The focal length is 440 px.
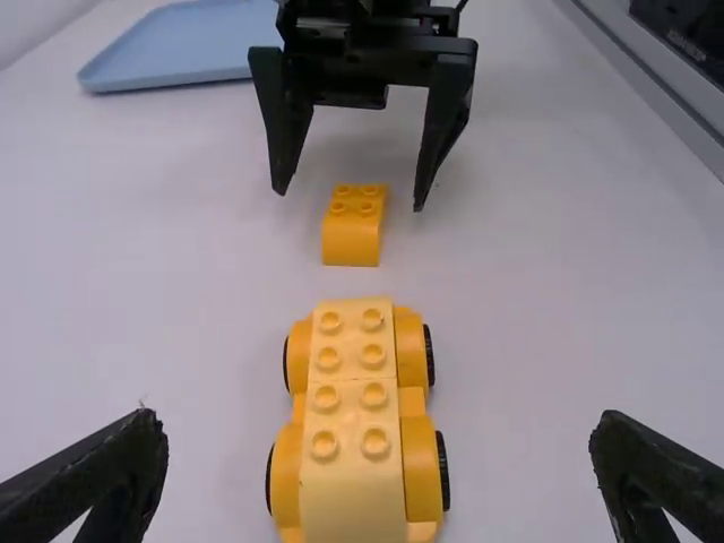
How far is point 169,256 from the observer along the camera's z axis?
268mm

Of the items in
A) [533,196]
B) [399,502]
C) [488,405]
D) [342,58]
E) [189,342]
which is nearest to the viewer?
[399,502]

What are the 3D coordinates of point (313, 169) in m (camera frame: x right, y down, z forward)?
(-0.042, -0.077, 0.320)

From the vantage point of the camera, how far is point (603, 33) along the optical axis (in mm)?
413

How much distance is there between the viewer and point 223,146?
35.3cm

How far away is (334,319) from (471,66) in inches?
5.75

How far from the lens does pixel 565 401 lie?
184mm

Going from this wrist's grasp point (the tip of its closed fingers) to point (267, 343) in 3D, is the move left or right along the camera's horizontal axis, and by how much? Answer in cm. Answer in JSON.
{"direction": "left", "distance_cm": 5.2}

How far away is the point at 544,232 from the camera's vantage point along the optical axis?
255 mm

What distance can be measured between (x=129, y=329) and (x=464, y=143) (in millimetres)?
253

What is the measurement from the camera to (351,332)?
16.9 centimetres

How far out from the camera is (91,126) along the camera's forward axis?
40.0 centimetres

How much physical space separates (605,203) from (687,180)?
5.9cm

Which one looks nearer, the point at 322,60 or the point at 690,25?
the point at 322,60

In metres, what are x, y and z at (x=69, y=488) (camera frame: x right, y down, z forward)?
(-0.046, 0.033, 0.067)

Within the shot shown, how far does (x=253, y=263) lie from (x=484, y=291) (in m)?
0.131

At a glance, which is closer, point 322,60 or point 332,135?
point 322,60

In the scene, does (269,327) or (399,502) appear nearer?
(399,502)

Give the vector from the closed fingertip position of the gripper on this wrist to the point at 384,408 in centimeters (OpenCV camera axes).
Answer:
(0.4, 1.0, 5.2)

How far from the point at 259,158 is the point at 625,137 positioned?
0.881ft

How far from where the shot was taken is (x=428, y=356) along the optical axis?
0.178 meters

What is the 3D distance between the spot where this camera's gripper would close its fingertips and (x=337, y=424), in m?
0.053

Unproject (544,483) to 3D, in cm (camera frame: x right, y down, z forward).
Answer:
(6.4, 7.7, 16.3)

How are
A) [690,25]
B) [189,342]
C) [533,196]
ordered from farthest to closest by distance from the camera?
[690,25], [533,196], [189,342]

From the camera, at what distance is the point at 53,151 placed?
0.375 metres

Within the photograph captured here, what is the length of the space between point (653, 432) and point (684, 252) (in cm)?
19.9

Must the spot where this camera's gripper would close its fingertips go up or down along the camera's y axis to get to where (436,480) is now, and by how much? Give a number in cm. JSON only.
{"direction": "down", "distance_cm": 3.0}
